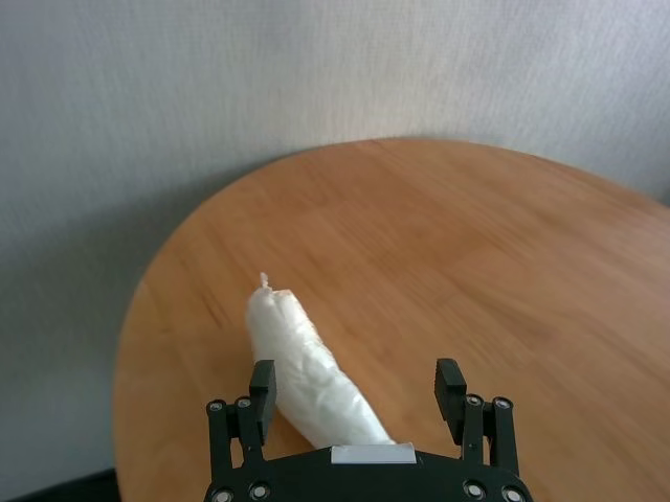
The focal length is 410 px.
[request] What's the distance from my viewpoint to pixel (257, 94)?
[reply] Depth: 0.473m.
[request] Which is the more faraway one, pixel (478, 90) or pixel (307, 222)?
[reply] Pixel (478, 90) is further away.
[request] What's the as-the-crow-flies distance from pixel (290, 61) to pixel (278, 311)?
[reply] Roughly 0.321m.
